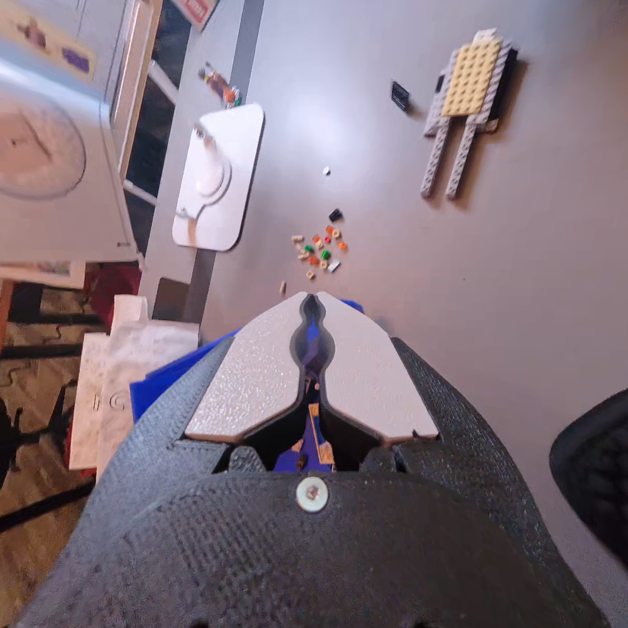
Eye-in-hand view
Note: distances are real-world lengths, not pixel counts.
As the crow flies, the spot at pixel (164, 100) to the spot at pixel (403, 440) is 253.2 centimetres.
The z-distance from the camera to the spot at pixel (164, 100) is 181.4 centimetres.
In camera coordinates, the spot at pixel (49, 367) has a depth of 249.9 centimetres.
Seen from the camera, the spot at pixel (176, 34) lies further off than the spot at pixel (255, 401) by about 167.1 centimetres.
The distance between the lens and the spot at pixel (593, 324) is 20.6 centimetres.
